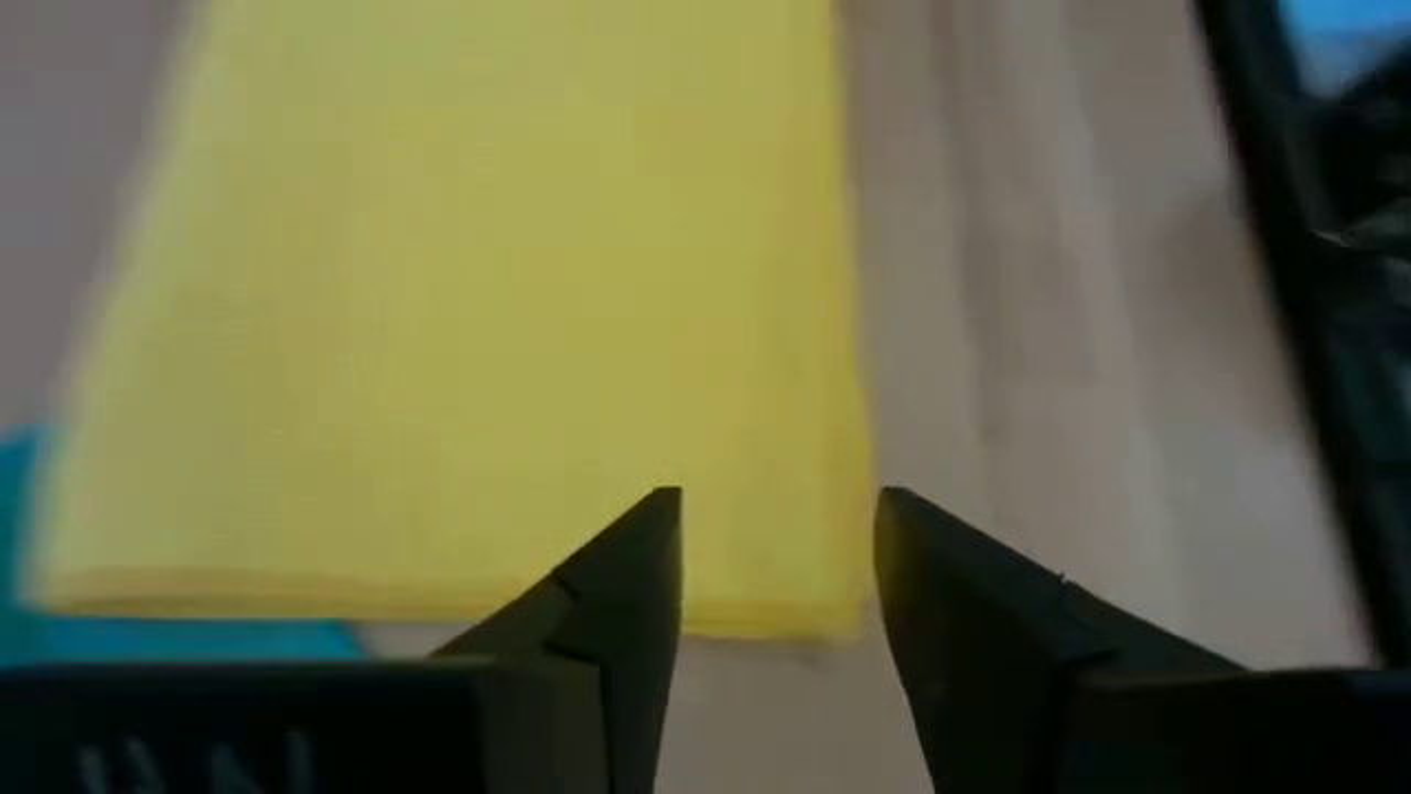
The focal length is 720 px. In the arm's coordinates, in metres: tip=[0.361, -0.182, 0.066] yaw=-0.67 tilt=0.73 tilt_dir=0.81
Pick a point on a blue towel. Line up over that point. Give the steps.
Blue towel: at (40, 638)
Where the gripper would land: (735, 586)
Offset right in the picture: about -0.153 m
Offset up in the picture: about -0.013 m
Picture right, in the arm's axes = (cos(yaw), sin(yaw)) = (cos(-0.67), sin(-0.67)) = (0.784, -0.621)
Picture up, in the arm's axes = (-sin(yaw), cos(yaw)) = (0.621, 0.784)
Move = offset right * picture right + offset up * picture up = -0.153 * (0.784, -0.621) + (-0.013) * (0.621, 0.784) = (-0.128, 0.085) m
Target = tip + move = (0.361, -0.182) + (-0.128, 0.085) = (0.233, -0.097) m
Distance to move = sqrt((-0.128)^2 + 0.085^2) = 0.154 m
Lined up already (within 0.02 m)? 0.154 >= 0.02, so no
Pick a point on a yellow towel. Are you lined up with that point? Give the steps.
Yellow towel: at (477, 316)
Where the gripper would land: (735, 586)
Offset right in the picture: about -0.067 m
Offset up in the picture: about 0.069 m
Picture right, in the arm's axes = (cos(yaw), sin(yaw)) = (cos(-0.67), sin(-0.67)) = (0.784, -0.621)
Picture up, in the arm's axes = (-sin(yaw), cos(yaw)) = (0.621, 0.784)
Move = offset right * picture right + offset up * picture up = -0.067 * (0.784, -0.621) + 0.069 * (0.621, 0.784) = (-0.010, 0.096) m
Target = tip + move = (0.361, -0.182) + (-0.010, 0.096) = (0.351, -0.086) m
Distance to move = sqrt((-0.010)^2 + 0.096^2) = 0.097 m
Lined up (within 0.02 m)? 0.097 >= 0.02, so no
